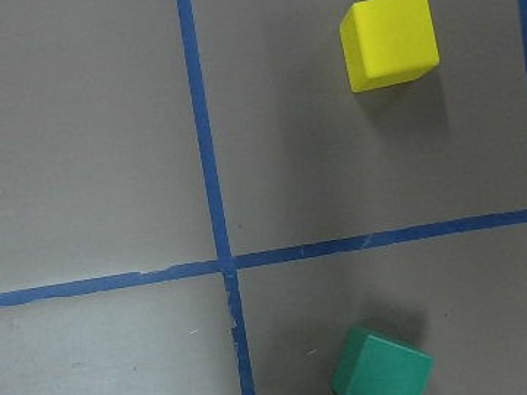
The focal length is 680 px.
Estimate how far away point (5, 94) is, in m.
0.47
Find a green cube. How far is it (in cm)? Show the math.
Location: (381, 373)
Endpoints: (338, 360), (425, 391)
Span in the image = sqrt((425 - 338)**2 + (391 - 360)**2) = 92 px
True span ~ 6.3 cm
Distance from the camera = focal length * true span / span in the image = 680 * 6.3 / 92 = 46.6 cm
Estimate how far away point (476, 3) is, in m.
0.49
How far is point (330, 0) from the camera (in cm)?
48.2
